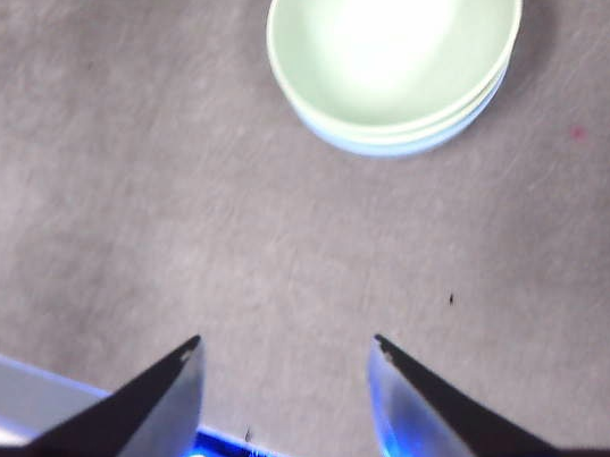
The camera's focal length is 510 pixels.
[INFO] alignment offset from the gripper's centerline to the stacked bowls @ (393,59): 3.0 in right, 2.6 in up.
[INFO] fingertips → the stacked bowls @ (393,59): 11.5 in.
